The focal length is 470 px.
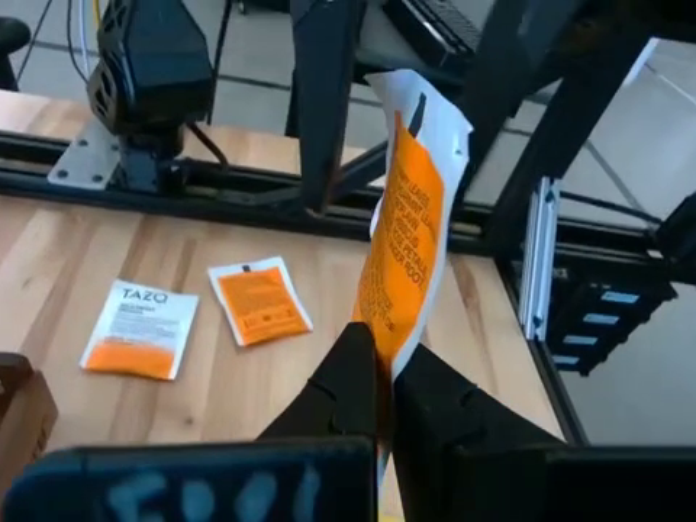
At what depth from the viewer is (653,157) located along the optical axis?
2.736 meters

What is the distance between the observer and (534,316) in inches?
17.49

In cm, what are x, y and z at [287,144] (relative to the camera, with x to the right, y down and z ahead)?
(-7.5, -14.5, 58.2)

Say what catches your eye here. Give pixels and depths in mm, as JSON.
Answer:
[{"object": "flat sachet", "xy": [141, 326], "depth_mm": 349}]

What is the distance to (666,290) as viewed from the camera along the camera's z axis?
55.3 centimetres

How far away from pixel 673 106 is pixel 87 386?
4285mm

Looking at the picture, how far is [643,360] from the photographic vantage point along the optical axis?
1.658 meters

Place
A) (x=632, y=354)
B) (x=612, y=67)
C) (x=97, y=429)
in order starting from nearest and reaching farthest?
1. (x=97, y=429)
2. (x=612, y=67)
3. (x=632, y=354)

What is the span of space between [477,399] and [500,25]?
0.071m

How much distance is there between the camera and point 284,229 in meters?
0.468

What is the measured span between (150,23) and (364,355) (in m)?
0.352

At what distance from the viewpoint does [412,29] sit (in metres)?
0.775

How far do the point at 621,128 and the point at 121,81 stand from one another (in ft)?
10.835

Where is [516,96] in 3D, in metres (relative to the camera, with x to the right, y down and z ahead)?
(0.033, -0.032, 0.092)

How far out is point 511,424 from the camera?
0.065 m

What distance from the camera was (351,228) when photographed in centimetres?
47.7

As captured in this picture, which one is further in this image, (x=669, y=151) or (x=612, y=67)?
(x=669, y=151)

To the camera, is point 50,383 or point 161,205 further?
point 161,205
